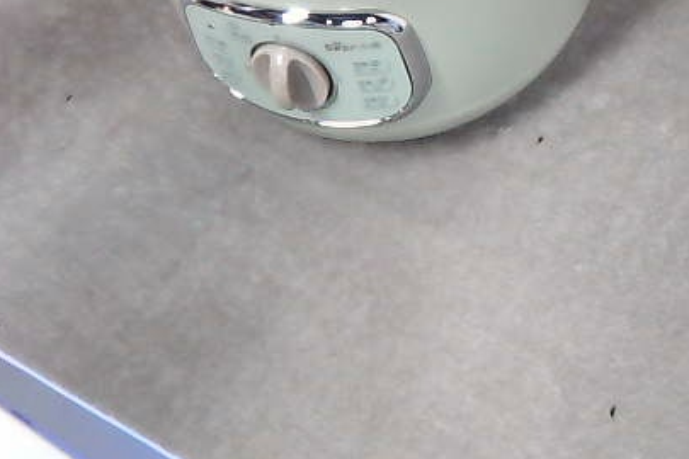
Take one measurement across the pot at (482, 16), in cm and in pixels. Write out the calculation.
Actual span ~ 19.5 cm
Opposite edges: (191, 37), (569, 37)
Span in pixels = 569 - 191 = 378 px
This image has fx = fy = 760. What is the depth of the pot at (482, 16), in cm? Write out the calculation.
Depth = focal length * actual span / span in pixels = 760 * 19.5 / 378 = 39.2 cm
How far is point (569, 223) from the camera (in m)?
0.42
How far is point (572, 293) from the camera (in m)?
0.41
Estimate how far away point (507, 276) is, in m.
0.41
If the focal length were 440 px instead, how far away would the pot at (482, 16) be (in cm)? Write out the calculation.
Depth = focal length * actual span / span in pixels = 440 * 19.5 / 378 = 22.7 cm
